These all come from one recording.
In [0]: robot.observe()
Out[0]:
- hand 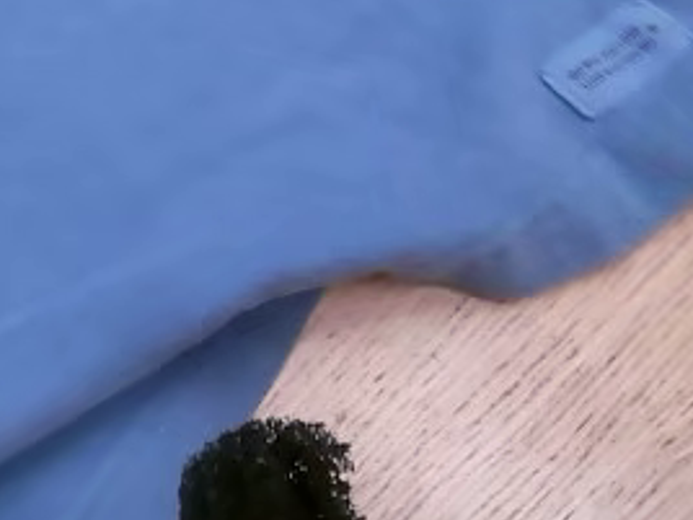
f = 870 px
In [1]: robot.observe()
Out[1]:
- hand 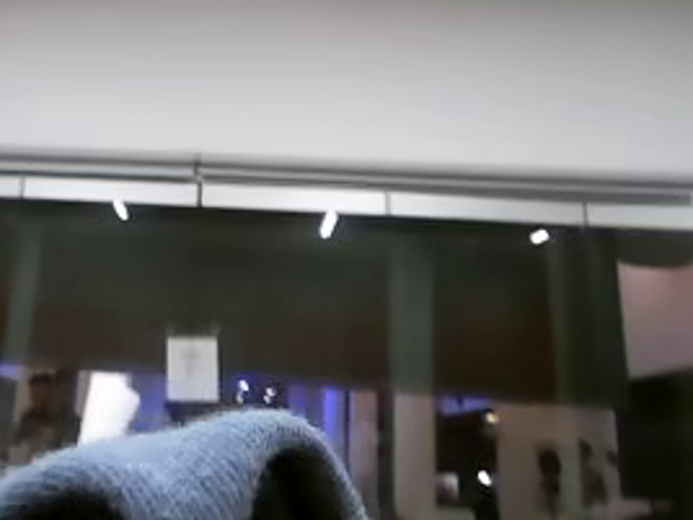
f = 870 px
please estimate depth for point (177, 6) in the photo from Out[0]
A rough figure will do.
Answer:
8 inches
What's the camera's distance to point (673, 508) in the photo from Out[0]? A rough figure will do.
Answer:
8 inches
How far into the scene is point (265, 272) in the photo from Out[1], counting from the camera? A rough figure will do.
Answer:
119 inches
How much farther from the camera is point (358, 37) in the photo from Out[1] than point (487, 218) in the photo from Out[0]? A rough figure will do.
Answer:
106 inches
